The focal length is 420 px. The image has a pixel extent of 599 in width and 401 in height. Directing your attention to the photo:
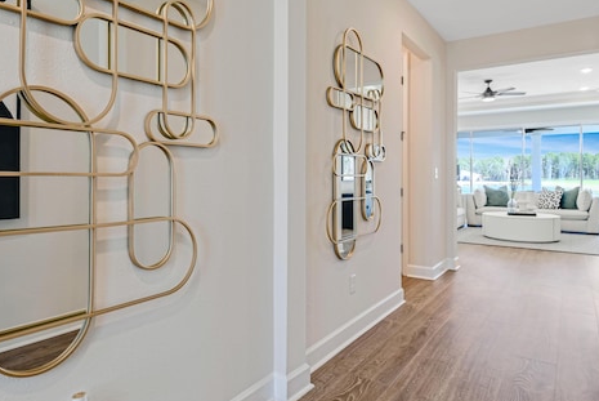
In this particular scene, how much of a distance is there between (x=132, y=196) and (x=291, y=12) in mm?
1179

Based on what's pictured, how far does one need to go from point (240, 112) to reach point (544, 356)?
231 centimetres

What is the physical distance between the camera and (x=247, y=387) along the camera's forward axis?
1.86 meters

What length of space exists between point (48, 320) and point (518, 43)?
194 inches

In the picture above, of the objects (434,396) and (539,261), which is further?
(539,261)

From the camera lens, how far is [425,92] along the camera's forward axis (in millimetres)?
4425

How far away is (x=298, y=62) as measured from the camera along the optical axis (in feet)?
6.52

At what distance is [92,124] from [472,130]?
423 inches

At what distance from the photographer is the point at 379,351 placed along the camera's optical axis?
265cm

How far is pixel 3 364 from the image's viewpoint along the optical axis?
102 centimetres

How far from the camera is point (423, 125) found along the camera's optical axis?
4441 mm

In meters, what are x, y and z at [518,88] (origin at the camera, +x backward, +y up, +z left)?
(-8.05, 2.12, -4.09)

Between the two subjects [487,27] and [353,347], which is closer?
[353,347]

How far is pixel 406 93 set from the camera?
4.57 metres

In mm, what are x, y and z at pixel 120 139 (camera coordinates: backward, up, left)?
(-1280, 192, 567)

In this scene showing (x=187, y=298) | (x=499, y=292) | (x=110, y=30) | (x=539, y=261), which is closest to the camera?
(x=110, y=30)

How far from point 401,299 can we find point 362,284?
31.5 inches

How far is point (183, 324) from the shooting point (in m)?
1.53

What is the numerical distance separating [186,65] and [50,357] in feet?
3.36

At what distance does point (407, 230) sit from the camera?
180 inches

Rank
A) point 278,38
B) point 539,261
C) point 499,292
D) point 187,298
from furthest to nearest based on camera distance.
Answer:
point 539,261 → point 499,292 → point 278,38 → point 187,298

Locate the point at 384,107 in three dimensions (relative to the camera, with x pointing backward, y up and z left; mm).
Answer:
(-3344, 741, -669)

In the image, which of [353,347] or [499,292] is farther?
[499,292]
